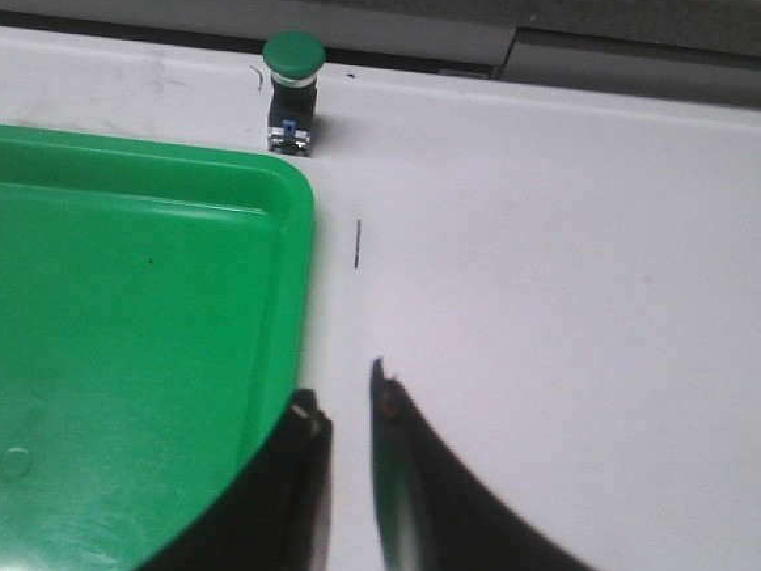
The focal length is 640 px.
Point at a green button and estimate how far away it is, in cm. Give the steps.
Position in the image: (294, 54)
Endpoints: (263, 55), (324, 55)
Apparent span = 324 - 263 = 61 px
Actual span ~ 3.7 cm
Distance from the camera = focal length * actual span / apparent span = 640 * 3.7 / 61 = 38.8 cm
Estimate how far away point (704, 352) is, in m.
0.387
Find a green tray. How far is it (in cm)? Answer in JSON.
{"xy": [115, 280], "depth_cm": 37.8}
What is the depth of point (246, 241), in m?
0.401
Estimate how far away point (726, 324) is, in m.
0.400
